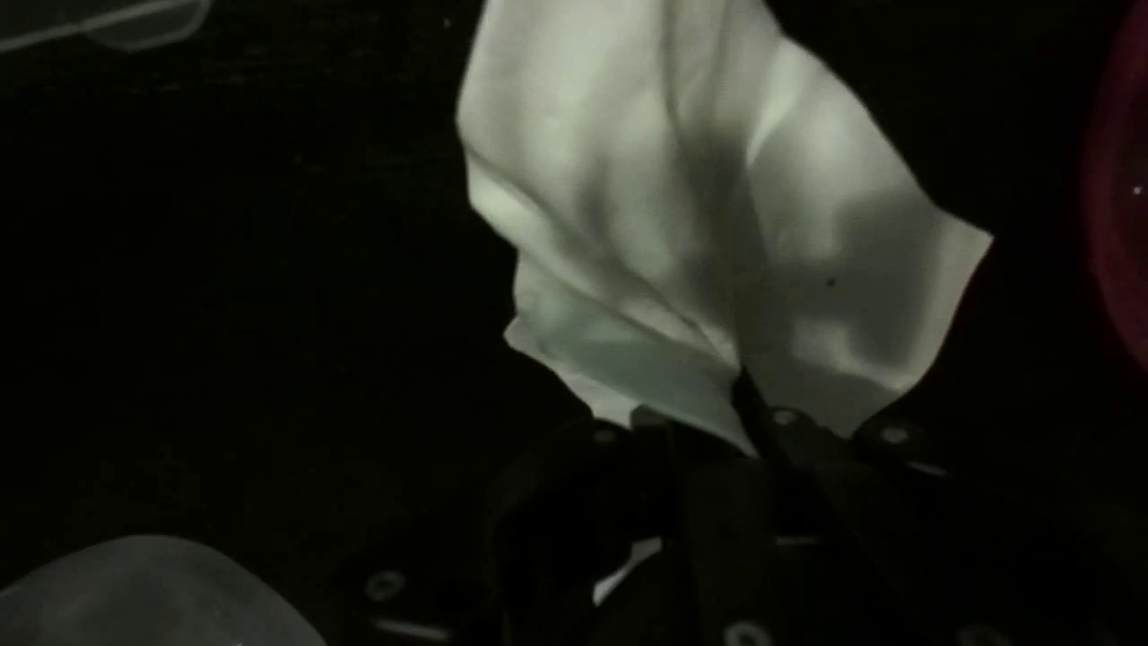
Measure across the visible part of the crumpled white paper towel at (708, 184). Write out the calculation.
Physical span ≈ 9.8 cm
Edge pixels: (533, 358), (827, 67)
Span in pixels = √((827 − 533)² + (358 − 67)²) = 414 px
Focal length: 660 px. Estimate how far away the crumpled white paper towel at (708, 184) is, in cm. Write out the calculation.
Depth = focal length × physical span / span in pixels = 660 × 9.8 / 414 = 15.6 cm
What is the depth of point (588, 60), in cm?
13.9
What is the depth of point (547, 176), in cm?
14.9
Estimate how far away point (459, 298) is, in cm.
18.3
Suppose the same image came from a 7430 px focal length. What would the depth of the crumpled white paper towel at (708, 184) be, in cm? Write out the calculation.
Depth = focal length × physical span / span in pixels = 7430 × 9.8 / 414 = 175.9 cm
